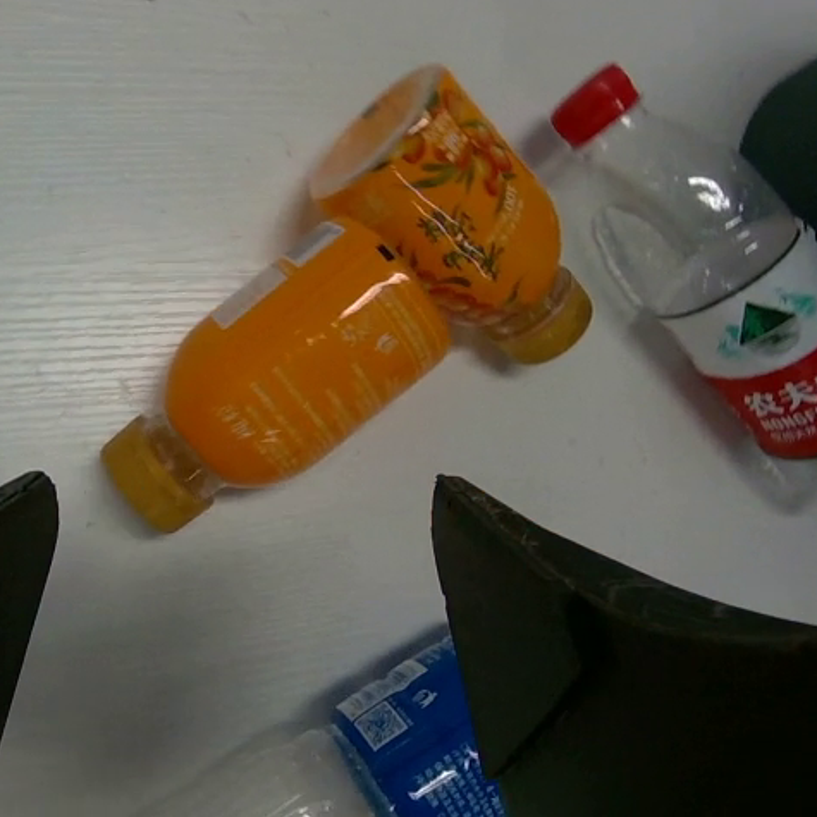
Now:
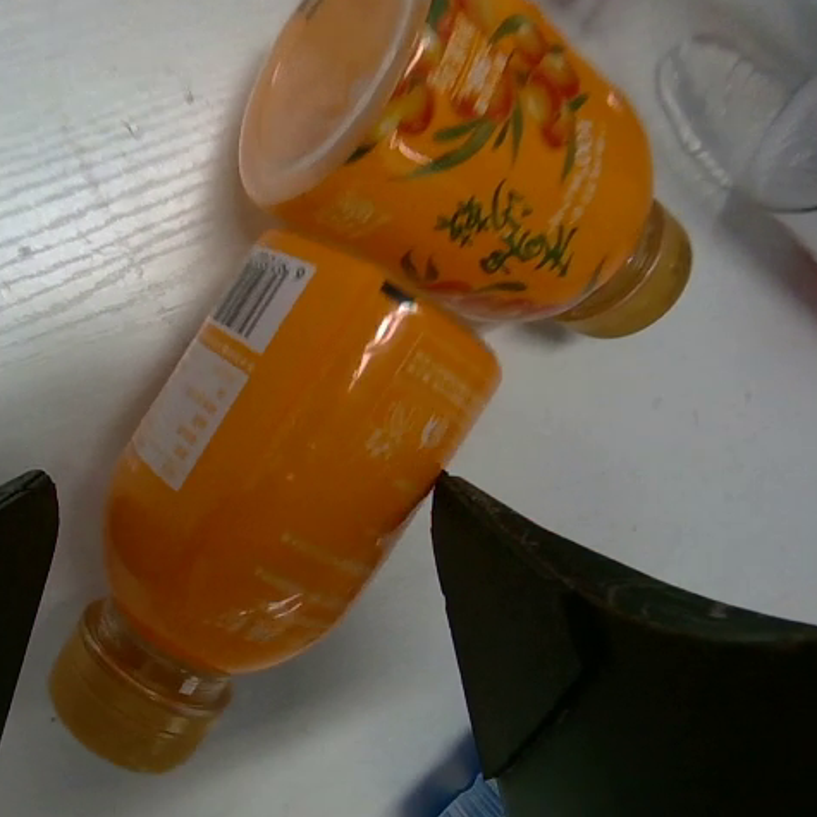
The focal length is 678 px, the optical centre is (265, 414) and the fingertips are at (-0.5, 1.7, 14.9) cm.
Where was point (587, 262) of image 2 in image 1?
[509, 277]
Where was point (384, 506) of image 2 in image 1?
[344, 378]
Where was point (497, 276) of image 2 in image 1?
[453, 270]
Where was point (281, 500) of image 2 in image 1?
[281, 345]
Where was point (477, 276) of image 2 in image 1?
[441, 268]
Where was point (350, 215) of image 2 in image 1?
[370, 205]
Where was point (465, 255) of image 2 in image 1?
[434, 249]
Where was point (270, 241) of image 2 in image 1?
[324, 220]
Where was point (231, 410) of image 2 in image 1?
[270, 293]
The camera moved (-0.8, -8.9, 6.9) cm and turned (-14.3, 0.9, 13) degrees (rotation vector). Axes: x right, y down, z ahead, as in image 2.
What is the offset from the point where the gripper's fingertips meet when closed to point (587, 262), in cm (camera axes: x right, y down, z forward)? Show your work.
Match in image 1: (509, 277)
Lens distortion: small
Corrected for the turn = (509, 277) rotated by (14.3, -0.9, -13) degrees = (460, 33)
Disparity in y = 33 - 262 = -229 px
Pixels from centre = 33 - 414 = -381 px
Depth = (focal length * move down - pixels from centre * move ahead) / disparity = (678 * (-8.9) - (-381) * 6.9) / (-229) = (-6034.2 - (-2628.9)) / (-229) = -3405.3 / (-229) = 14.9 cm
Right of the camera = (x - centre x) * depth / focal length = (587 - 265) * 14.9 / 678 = 7.1 cm
Down from the camera = (y - centre y) * depth / focal length = (262 - 414) * 14.9 / 678 = -3.3 cm
From the fingertips = (right, down, depth) - fingertips = (7.1, -3.3, 14.9) - (-0.5, 1.7, 14.9) = (7.6, -5.0, 0.0) cm
Between the fingers? no
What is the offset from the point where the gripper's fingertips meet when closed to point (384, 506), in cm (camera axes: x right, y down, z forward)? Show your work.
Match in image 1: (344, 378)
Lens distortion: small
Corrected for the turn = (344, 378) rotated by (14.3, -0.9, -13) degrees = (306, 187)
Disparity in y = 187 - 506 = -319 px
Pixels from centre = 187 - 414 = -227 px
Depth = (focal length * move down - pixels from centre * move ahead) / disparity = (678 * (-8.9) - (-227) * 6.9) / (-319) = (-6034.2 - (-1566.3)) / (-319) = -4467.9 / (-319) = 14.0 cm
Right of the camera = (x - centre x) * depth / focal length = (384 - 265) * 14.0 / 678 = 2.5 cm
Down from the camera = (y - centre y) * depth / focal length = (506 - 414) * 14.0 / 678 = 1.9 cm
From the fingertips = (right, down, depth) - fingertips = (2.5, 1.9, 14.0) - (-0.5, 1.7, 14.9) = (3.0, 0.2, -0.9) cm
Between the fingers? maybe
